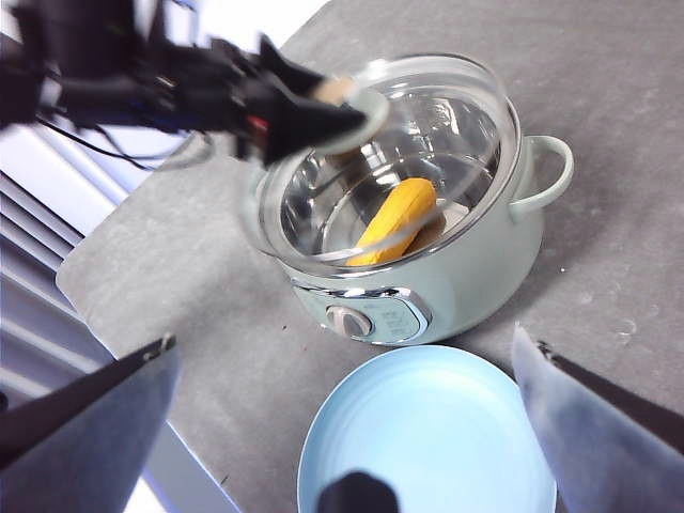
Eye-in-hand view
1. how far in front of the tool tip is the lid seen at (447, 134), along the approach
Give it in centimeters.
~37.4 centimeters
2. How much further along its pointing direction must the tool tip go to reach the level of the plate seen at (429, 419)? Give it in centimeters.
~21.3 centimeters
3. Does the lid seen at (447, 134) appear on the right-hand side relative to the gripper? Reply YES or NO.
YES
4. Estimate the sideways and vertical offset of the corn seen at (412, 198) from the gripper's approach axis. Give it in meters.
0.057 meters right; 0.039 meters down
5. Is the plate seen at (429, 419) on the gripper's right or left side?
Right
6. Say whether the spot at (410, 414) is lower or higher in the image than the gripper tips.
Lower
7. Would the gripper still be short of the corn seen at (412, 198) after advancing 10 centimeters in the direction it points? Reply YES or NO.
YES
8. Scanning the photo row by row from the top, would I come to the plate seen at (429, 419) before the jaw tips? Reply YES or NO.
NO
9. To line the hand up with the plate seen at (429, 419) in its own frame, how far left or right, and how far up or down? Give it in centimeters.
6.6 centimeters right; 20.4 centimeters down
